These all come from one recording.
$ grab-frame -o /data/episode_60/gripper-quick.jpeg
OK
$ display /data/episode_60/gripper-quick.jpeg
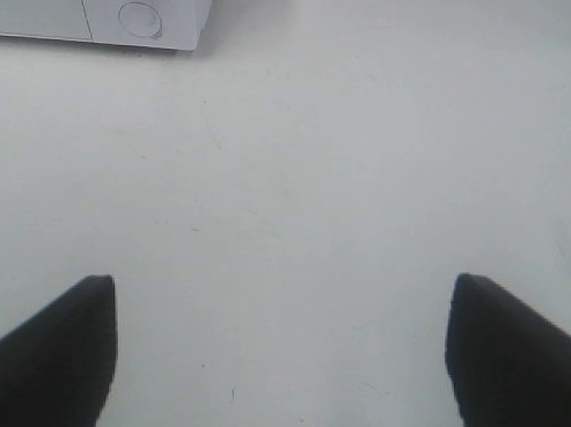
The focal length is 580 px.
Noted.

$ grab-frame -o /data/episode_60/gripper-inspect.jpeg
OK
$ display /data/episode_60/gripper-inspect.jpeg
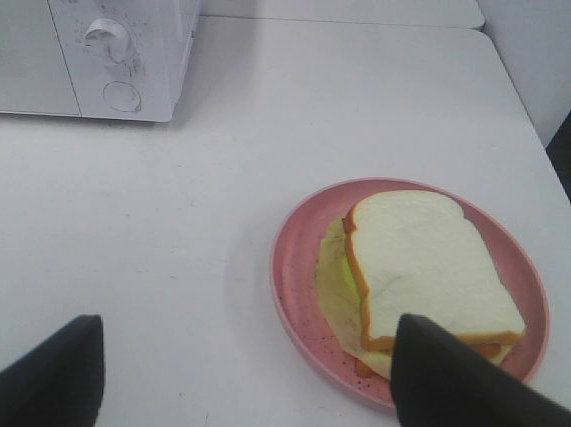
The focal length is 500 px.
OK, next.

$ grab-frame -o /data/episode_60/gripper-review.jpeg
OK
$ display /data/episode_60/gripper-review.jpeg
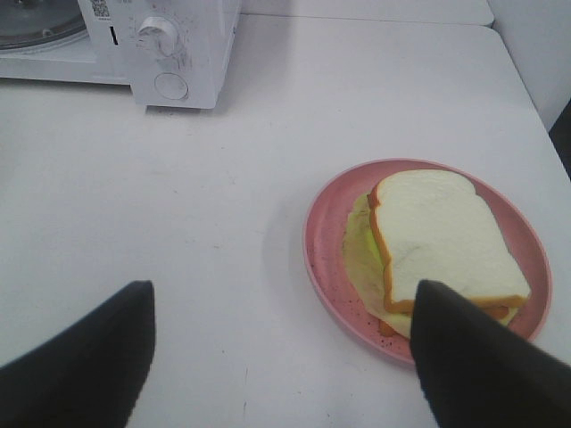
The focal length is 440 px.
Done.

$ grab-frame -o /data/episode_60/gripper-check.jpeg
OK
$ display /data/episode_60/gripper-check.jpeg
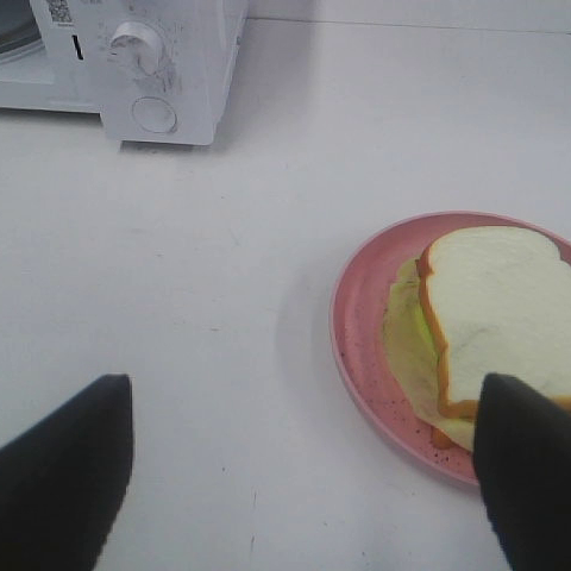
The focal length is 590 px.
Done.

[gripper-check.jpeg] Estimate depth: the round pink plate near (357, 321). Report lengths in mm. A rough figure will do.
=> 413
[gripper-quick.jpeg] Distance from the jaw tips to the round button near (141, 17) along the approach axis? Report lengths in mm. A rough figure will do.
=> 406
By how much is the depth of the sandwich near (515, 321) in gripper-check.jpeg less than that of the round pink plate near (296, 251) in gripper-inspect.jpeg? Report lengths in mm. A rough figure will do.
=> 62
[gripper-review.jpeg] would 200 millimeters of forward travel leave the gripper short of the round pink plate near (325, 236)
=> Yes
